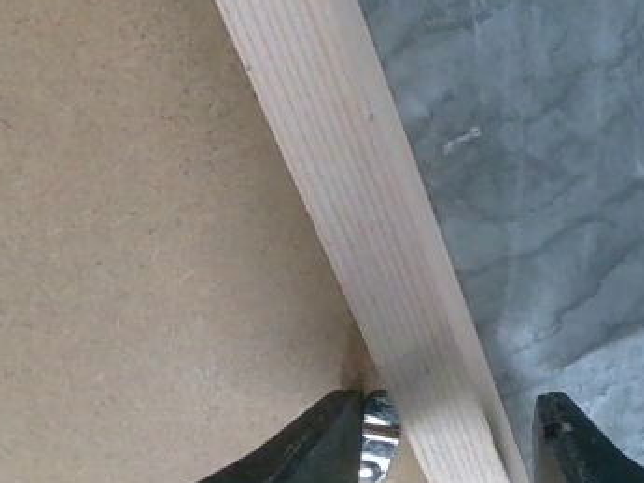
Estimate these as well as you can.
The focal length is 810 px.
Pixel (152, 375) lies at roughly seven inches from the camera.
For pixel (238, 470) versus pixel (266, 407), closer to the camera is pixel (238, 470).
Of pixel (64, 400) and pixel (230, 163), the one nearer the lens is pixel (230, 163).
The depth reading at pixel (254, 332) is six inches.
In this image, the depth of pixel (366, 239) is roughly six inches.
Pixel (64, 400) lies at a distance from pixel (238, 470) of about three inches.
